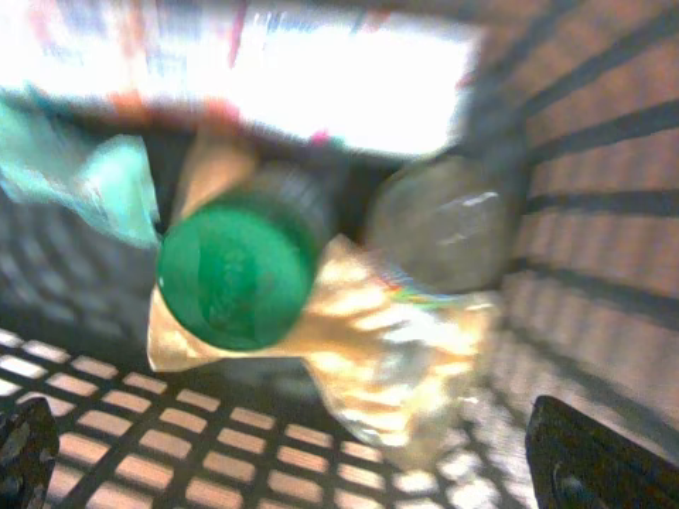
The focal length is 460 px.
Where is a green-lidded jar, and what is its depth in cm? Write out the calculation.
Pixel: (241, 252)
Edge pixels: (210, 201), (295, 320)
Span in the image = √((295 − 210)² + (320 − 201)²) = 146 px
Real span ≈ 6.0 cm
Distance from the camera = focal length × real span ÷ span in the image = 460 × 6.0 ÷ 146 = 18.9 cm
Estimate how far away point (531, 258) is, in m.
0.243
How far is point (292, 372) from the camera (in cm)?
30.5
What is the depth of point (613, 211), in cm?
18.4
